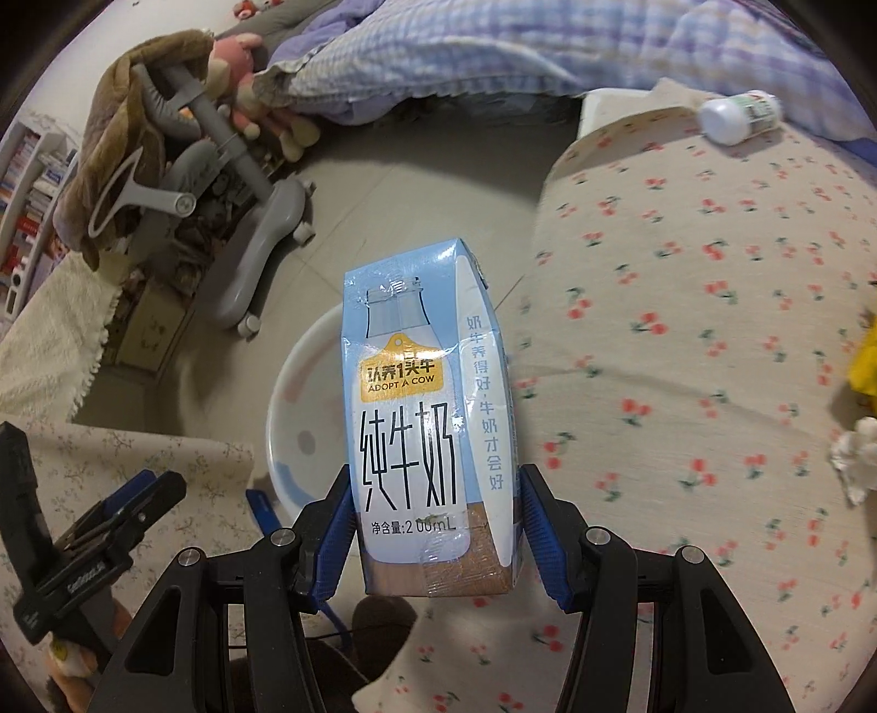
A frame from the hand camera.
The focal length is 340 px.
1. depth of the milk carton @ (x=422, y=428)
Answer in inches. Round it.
The depth is 4 in.
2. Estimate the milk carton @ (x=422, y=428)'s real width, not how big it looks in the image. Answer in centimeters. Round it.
Around 5 cm, I'd say.
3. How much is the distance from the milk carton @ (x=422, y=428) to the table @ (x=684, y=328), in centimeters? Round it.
It comes to 13 cm.
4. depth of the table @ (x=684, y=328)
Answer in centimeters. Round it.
13 cm or so.
